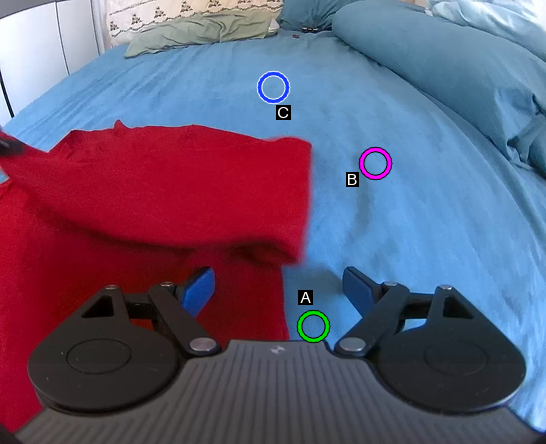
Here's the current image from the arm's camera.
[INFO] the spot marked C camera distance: 33.4 cm
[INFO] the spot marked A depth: 12.9 cm
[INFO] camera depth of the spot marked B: 21.6 cm
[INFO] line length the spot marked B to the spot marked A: 15.5 cm
